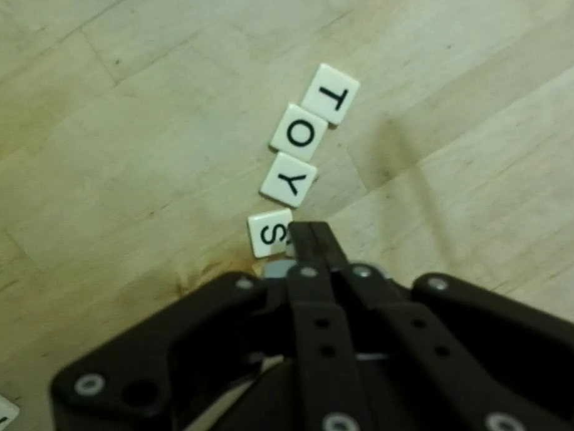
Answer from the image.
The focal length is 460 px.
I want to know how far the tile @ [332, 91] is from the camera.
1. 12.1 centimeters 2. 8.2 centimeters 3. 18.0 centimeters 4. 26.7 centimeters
3. 18.0 centimeters
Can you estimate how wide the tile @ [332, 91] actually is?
1.8 centimeters.
